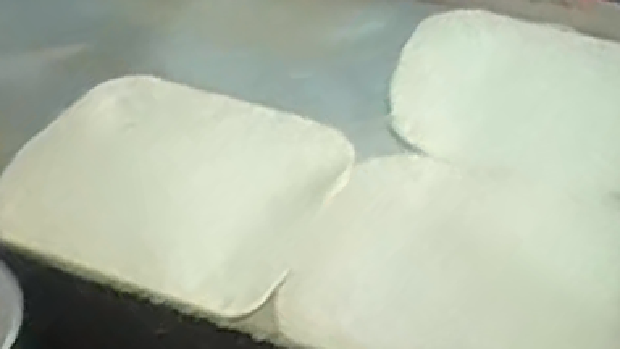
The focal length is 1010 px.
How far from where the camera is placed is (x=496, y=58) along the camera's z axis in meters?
0.743

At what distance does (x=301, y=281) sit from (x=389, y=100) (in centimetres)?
18.0

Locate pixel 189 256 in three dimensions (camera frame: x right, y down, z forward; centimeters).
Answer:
(-7.1, 4.8, 59.1)

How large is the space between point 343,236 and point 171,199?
4.21 inches

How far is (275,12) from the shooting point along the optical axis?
0.825 metres

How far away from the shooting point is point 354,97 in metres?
0.716

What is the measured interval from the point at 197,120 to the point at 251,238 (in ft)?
0.337

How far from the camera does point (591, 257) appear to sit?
0.621 m

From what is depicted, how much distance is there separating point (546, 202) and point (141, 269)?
0.259 meters

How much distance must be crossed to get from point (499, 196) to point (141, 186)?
228mm

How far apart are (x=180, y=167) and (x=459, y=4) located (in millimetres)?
297

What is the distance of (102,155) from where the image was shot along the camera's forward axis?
64.4 centimetres

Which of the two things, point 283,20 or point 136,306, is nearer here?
point 136,306

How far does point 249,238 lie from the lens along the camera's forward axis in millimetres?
606

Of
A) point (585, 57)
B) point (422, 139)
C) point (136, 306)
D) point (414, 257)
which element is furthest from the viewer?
point (585, 57)

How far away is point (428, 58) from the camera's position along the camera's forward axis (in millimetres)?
736

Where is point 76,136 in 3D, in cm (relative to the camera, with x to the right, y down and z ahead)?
(-15.6, -2.5, 66.4)

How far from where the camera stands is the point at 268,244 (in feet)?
1.975

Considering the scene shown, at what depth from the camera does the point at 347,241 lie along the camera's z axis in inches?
23.97

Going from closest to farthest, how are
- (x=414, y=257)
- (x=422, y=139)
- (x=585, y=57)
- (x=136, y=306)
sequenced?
(x=136, y=306) < (x=414, y=257) < (x=422, y=139) < (x=585, y=57)

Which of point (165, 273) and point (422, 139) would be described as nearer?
point (165, 273)

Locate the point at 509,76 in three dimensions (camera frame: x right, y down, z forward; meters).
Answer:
(0.142, -0.070, 0.728)

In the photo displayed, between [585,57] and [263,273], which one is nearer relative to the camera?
[263,273]
